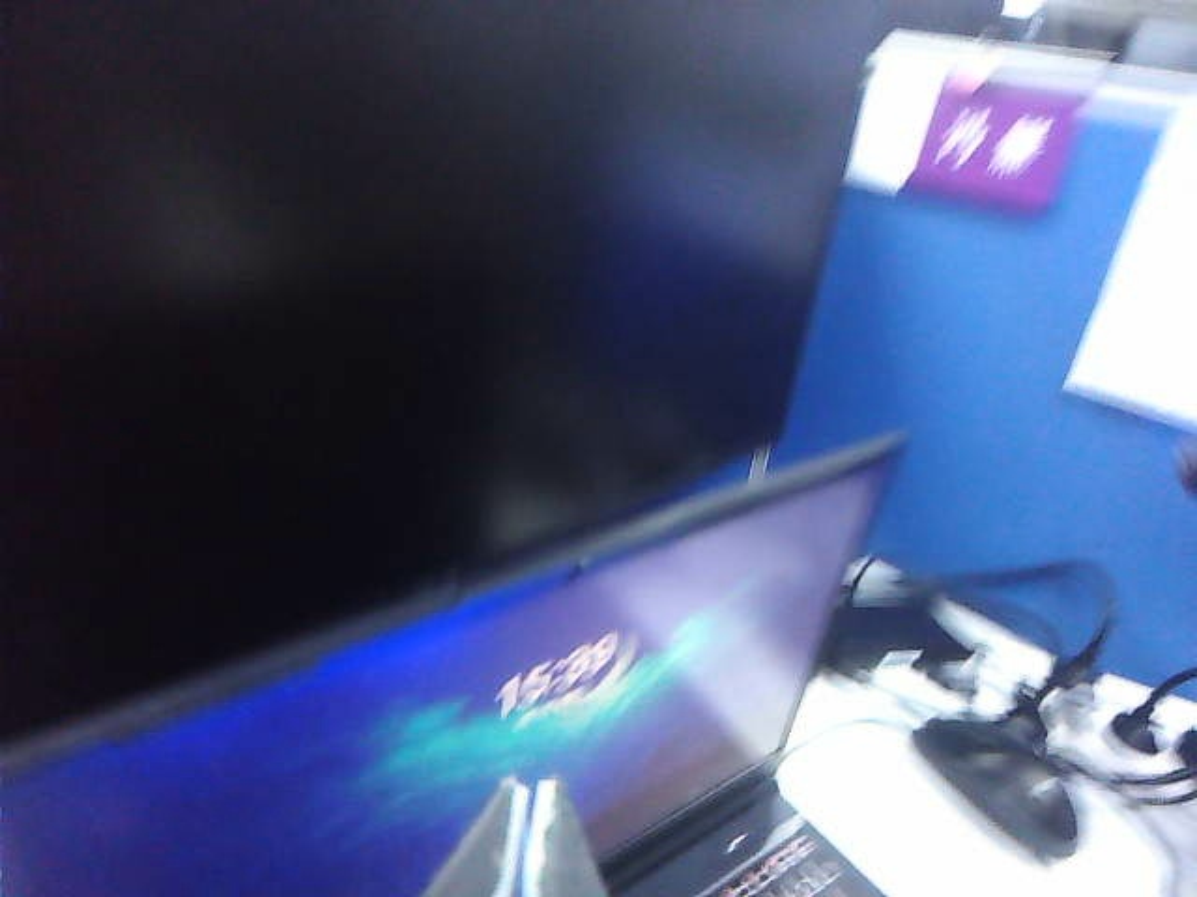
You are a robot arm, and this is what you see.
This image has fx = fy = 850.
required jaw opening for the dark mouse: 0.048 m
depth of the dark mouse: 0.516 m
